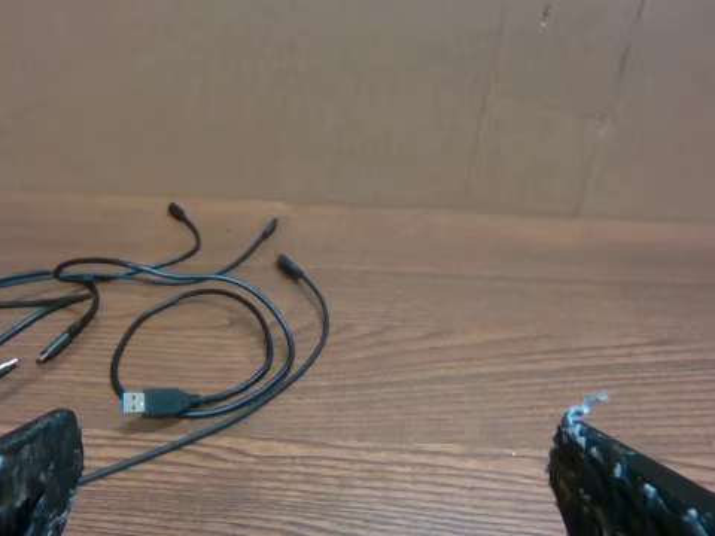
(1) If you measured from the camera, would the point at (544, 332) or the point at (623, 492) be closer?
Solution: the point at (623, 492)
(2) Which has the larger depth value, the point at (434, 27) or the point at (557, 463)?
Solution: the point at (434, 27)
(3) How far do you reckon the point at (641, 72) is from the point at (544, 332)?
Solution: 348 millimetres
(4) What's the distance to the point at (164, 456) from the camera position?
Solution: 276 millimetres
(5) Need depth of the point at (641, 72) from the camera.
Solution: 558 millimetres
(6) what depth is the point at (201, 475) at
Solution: 267 millimetres
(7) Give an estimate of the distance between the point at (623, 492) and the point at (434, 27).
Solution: 537 millimetres
